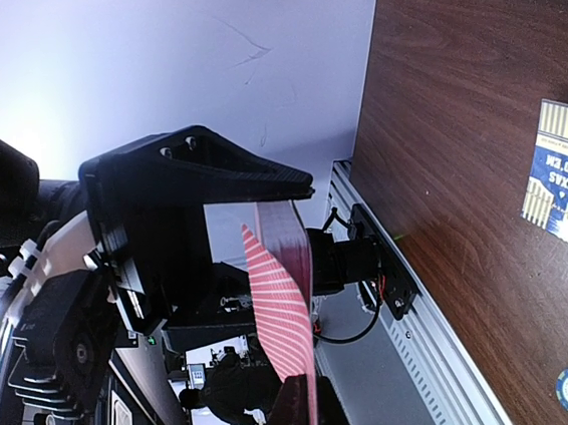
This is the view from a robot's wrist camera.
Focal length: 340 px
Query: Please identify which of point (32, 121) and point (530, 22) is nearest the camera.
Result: point (530, 22)
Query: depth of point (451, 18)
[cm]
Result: 27.8 cm
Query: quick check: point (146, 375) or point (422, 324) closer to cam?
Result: point (422, 324)
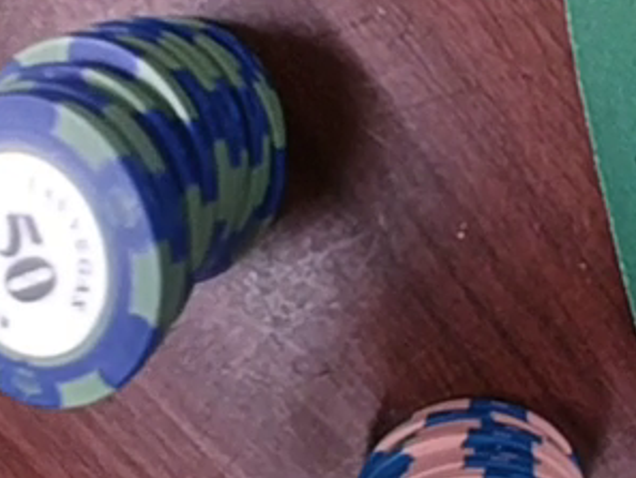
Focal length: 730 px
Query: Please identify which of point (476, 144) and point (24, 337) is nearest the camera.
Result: point (24, 337)
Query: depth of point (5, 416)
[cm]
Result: 14.9 cm
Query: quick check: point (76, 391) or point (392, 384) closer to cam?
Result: point (76, 391)
